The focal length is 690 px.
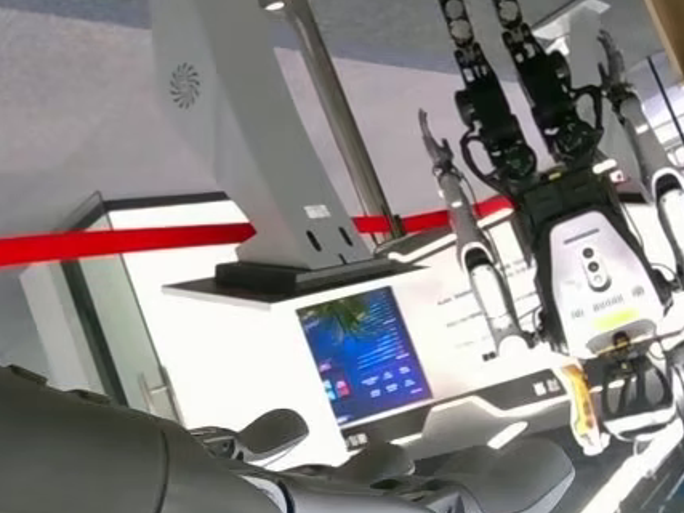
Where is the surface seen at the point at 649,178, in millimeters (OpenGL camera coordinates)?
(914, 230, -2007)

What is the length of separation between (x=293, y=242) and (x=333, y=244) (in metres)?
0.10

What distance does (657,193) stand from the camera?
2000 millimetres

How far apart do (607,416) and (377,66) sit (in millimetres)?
1830

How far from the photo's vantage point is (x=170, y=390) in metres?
3.37

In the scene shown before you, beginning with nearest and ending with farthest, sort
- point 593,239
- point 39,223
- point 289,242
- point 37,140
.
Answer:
point 289,242 < point 593,239 < point 37,140 < point 39,223

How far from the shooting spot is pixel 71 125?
267.9cm

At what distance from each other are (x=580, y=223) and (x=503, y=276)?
0.28 metres

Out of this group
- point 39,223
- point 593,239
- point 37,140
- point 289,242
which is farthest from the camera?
point 39,223

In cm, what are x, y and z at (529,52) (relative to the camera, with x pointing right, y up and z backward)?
(60.5, 65.5, -221.4)

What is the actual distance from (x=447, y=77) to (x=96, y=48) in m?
1.80

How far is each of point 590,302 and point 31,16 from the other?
5.802 ft

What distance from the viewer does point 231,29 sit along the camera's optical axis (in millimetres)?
1504

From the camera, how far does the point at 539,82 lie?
2140mm

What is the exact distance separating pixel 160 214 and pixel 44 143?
3.644ft

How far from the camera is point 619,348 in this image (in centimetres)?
200.7

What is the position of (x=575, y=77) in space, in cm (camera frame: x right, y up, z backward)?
(75.5, 57.4, -220.5)

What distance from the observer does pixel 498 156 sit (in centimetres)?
211.0

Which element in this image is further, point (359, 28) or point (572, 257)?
point (359, 28)

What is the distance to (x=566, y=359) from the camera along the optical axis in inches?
80.90

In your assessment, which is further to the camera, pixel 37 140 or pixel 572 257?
pixel 37 140

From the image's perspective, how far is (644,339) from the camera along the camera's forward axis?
1988 millimetres

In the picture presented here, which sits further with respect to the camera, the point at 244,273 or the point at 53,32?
the point at 53,32
